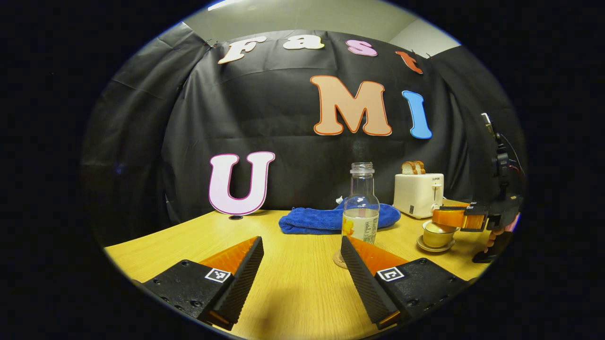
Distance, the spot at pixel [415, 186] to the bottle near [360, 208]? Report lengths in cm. approximately 32.0 centimeters
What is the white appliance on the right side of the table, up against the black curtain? a toaster
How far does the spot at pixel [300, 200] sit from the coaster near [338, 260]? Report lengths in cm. approximately 36.3 centimeters
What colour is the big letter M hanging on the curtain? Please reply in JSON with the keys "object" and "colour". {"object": "letter M", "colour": "light orange"}
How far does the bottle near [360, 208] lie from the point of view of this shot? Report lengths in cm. approximately 20.6 centimeters
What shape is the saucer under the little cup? The saucer is round.
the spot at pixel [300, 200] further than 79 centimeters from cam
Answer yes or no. no
